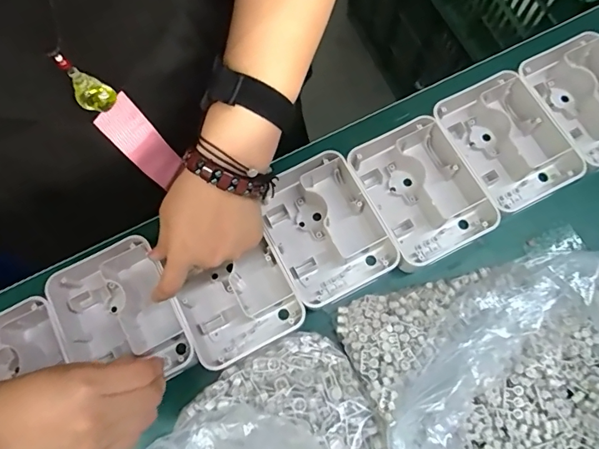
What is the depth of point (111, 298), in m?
0.374
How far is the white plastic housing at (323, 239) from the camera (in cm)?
41.6
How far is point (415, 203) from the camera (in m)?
0.399
